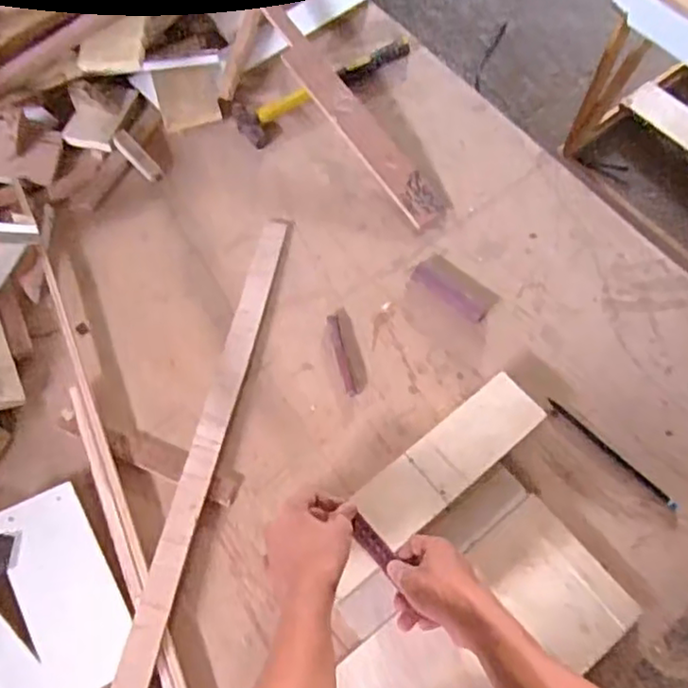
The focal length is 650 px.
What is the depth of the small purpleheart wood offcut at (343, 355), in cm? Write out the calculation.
Edges: (330, 315), (352, 396)
True span parallel to the image plane ≈ 9.9 cm
Span in the image = √((352 − 330)² + (396 − 315)²) = 84 px
Distance = focal length × true span ÷ span in the image = 650 × 9.9 ÷ 84 = 76.6 cm
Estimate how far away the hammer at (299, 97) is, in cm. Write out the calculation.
Edges: (233, 119), (409, 51)
True span parallel to the image plane ≈ 26.7 cm
Span in the image = √((409 − 233)² + (119 − 51)²) = 189 px
Distance = focal length × true span ÷ span in the image = 650 × 26.7 ÷ 189 = 91.8 cm
